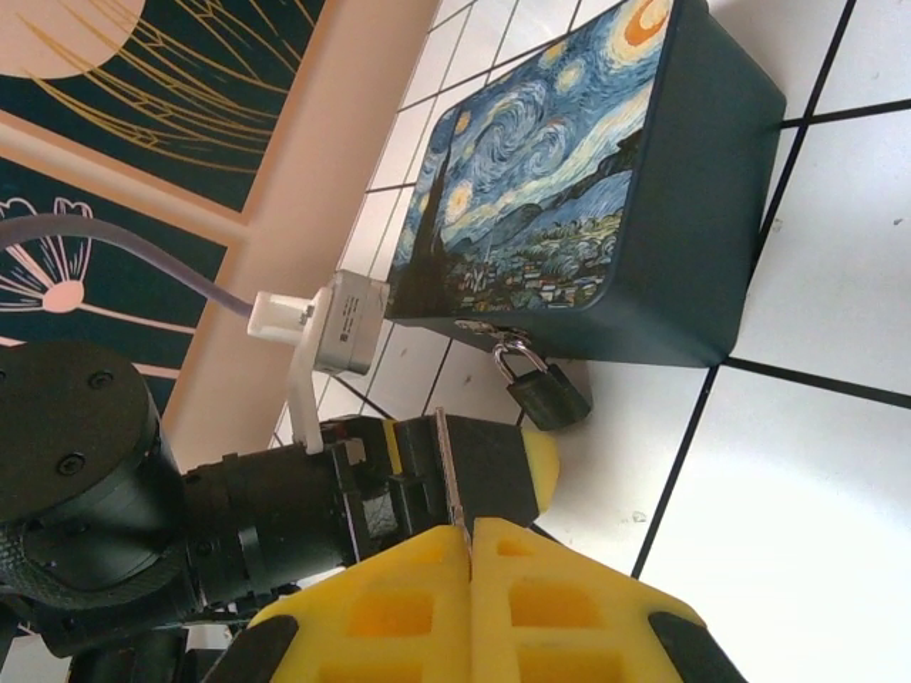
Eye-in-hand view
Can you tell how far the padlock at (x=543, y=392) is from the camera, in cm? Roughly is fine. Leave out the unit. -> 26
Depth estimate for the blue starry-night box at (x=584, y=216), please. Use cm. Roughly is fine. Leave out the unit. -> 19
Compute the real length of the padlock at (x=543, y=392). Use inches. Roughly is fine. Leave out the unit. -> 2
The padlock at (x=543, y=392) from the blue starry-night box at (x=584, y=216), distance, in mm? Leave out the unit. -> 92
